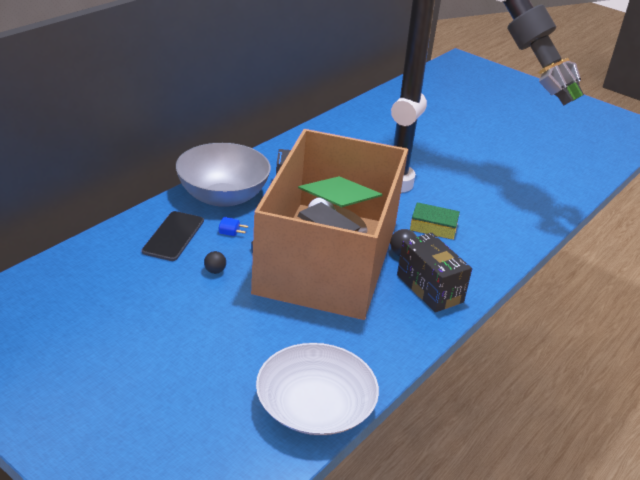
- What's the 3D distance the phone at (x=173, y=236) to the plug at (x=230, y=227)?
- 0.11 metres.
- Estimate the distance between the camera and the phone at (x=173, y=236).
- 1.49 metres.
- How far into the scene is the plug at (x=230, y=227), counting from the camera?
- 1.50 metres.
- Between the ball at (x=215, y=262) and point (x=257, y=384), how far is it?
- 0.30 metres.
